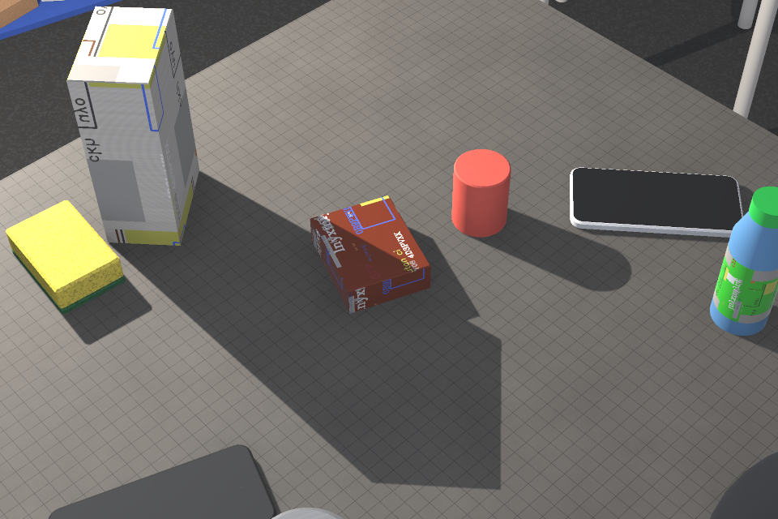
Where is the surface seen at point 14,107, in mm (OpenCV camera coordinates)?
(-722, -293, 2347)

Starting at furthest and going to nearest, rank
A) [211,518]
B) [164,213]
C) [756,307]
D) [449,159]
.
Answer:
[449,159], [164,213], [756,307], [211,518]

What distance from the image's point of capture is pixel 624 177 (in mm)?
1059

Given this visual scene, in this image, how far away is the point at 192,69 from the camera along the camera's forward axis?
2.423 metres

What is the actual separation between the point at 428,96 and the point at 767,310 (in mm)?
382

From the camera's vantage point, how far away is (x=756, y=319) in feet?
3.067

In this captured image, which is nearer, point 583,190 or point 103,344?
point 103,344

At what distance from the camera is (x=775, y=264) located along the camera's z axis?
2.920 feet

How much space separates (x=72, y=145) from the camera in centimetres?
110.3

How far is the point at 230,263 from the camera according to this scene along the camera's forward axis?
3.293 ft

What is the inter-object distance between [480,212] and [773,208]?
0.238 m

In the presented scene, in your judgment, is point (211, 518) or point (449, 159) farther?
point (449, 159)

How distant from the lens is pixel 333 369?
92.9 centimetres

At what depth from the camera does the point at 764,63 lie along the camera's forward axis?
2423mm

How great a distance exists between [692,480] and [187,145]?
488mm

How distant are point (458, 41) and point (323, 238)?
31.9 centimetres

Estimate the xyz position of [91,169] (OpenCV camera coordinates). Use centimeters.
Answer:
(-23.4, -7.1, 95.8)
